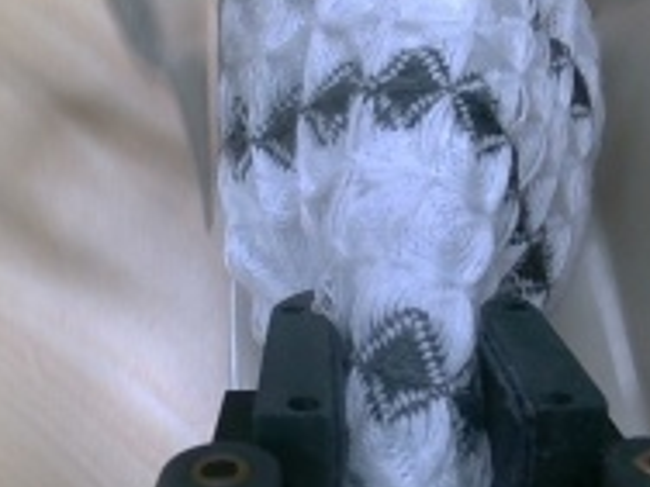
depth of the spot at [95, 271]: 7 inches
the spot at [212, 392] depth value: 6 inches
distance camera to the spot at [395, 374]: 3 inches
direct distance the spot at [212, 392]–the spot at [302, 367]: 3 inches
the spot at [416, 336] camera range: 3 inches
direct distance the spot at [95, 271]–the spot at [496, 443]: 4 inches
